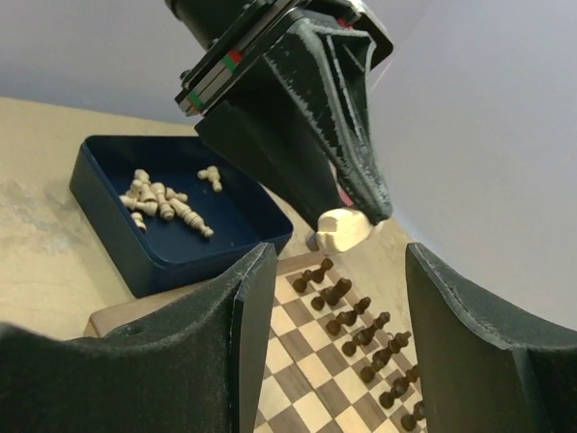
> Sideways move to line up with the board located at (317, 398), please.
left 23 mm
> Sideways move to line up with the dark blue tray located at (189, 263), please.
left 140 mm
> how far do the fingers have to go forward to get to the dark blue tray
about 119 mm
> how far do the fingers have to go forward to get to the board located at (317, 398)
about 22 mm
